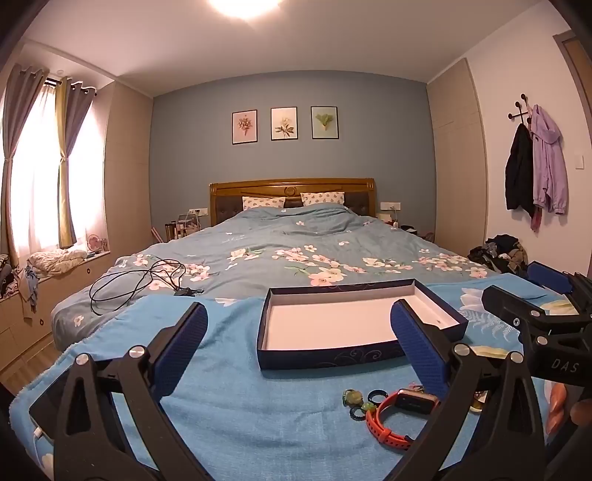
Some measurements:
[request] am i right that point (256, 258) is further from camera than point (342, 198)
Reply YES or NO.
[reply] NO
[request] Give me the depth of point (492, 248).
[reply] 1.27 meters
[request] Identify the one closer to the camera: point (466, 127) or point (461, 323).
[reply] point (461, 323)
[request] Let me know the depth of point (172, 414).
[reply] 0.15 meters
[request] How much distance separates the camera from point (181, 154)?
[reply] 2.39 meters
[request] Taking depth into account, what's the distance between point (466, 127) and point (181, 154)?
[reply] 3.21 meters
